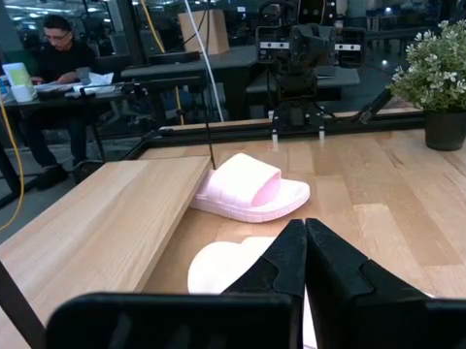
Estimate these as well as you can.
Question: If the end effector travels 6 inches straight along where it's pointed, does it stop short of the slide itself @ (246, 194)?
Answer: yes

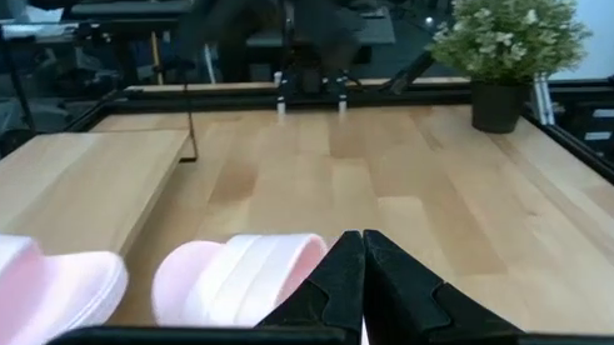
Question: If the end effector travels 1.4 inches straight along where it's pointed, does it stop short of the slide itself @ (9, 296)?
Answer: yes

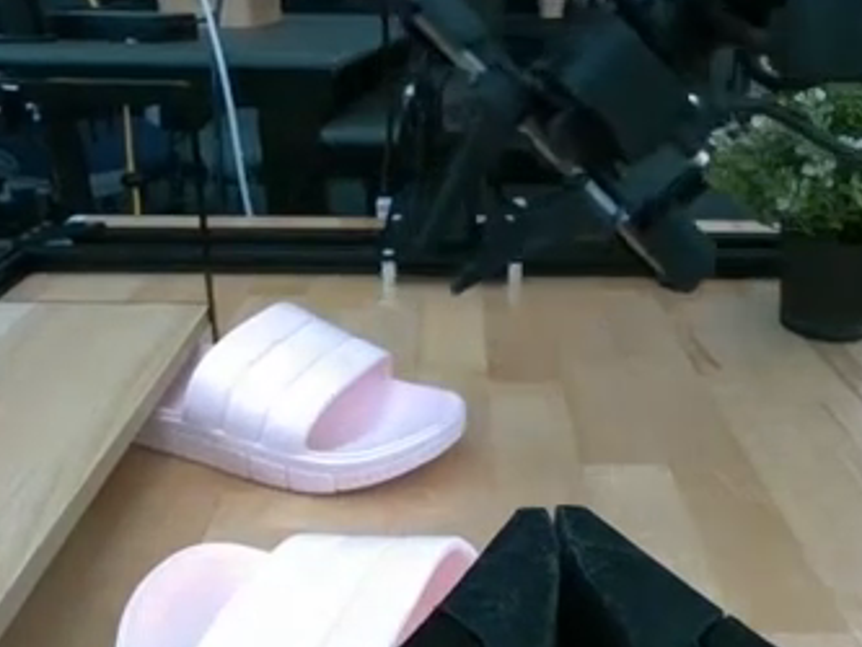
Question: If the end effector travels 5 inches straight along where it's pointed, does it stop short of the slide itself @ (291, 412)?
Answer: yes

